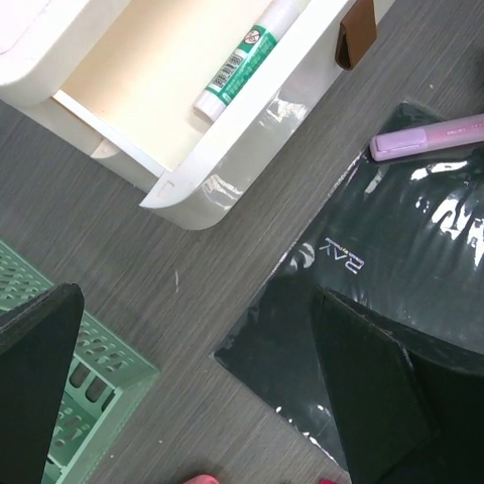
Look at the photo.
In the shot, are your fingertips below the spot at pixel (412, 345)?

no

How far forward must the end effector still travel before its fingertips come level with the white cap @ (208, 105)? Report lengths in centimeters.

12.8 cm

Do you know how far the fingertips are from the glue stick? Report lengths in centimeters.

17.6 cm

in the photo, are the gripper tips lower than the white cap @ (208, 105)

yes

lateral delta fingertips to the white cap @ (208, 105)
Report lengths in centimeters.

right 0.7 cm

